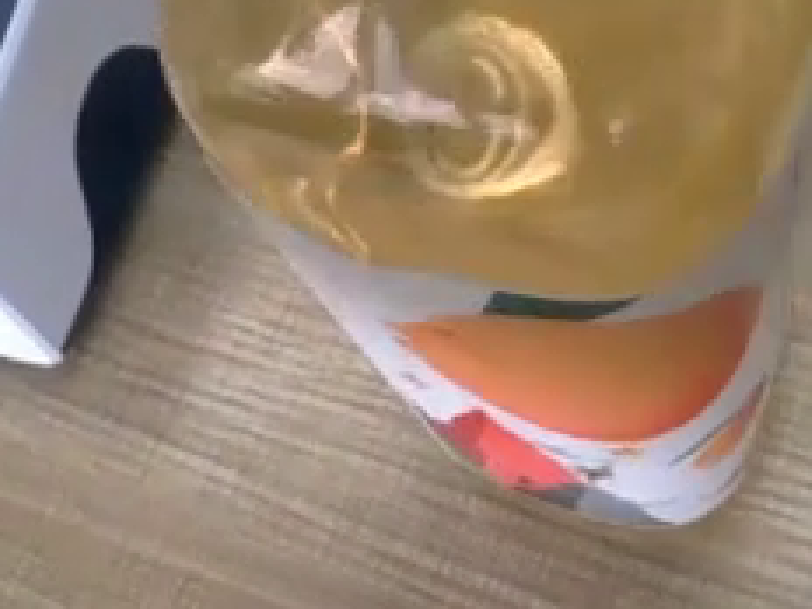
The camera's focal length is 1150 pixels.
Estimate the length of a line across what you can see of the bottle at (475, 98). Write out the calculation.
Actual size ≈ 5.6 cm
Edge pixels: (176, 98), (806, 98)
Size in the image = 806 - 176 = 630 px
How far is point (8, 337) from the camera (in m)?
0.249
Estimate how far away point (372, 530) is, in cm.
22.7
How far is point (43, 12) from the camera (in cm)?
23.3
